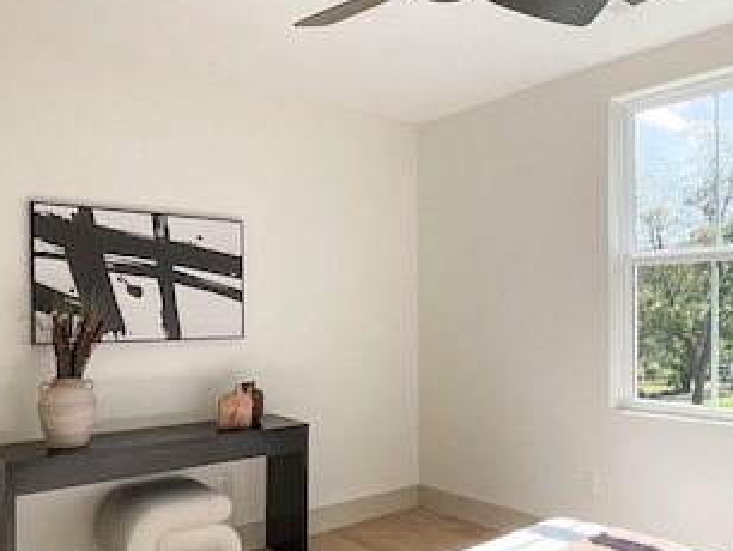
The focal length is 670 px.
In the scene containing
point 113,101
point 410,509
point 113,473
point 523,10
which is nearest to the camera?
point 523,10

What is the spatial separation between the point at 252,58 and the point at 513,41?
131 centimetres

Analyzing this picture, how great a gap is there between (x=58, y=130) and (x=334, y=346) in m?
1.74

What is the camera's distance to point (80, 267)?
351 centimetres

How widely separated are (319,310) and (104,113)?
145 centimetres

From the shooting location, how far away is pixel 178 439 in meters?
3.25

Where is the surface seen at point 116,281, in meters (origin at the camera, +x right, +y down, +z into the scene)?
(-1.14, 0.06, 3.58)

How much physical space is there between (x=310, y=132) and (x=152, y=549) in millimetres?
2443

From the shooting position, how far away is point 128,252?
363 centimetres

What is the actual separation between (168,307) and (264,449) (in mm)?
868

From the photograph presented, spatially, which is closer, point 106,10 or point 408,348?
point 106,10

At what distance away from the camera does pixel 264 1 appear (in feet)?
10.0

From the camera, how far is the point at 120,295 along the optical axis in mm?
3578

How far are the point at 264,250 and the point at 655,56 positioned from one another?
232 centimetres

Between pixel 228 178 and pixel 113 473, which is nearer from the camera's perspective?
pixel 113 473

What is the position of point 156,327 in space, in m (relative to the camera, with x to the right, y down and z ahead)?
(-1.00, 0.29, 3.65)

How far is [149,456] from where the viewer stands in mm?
3128

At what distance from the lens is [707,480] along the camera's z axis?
2.79m

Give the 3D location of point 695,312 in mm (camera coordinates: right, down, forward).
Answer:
(1612, 172, 3026)

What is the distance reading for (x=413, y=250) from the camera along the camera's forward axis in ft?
15.3

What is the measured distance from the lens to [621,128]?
3432 mm

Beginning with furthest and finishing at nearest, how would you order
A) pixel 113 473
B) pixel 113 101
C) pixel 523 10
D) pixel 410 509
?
pixel 410 509 → pixel 113 101 → pixel 113 473 → pixel 523 10

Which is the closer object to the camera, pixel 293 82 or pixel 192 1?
pixel 192 1
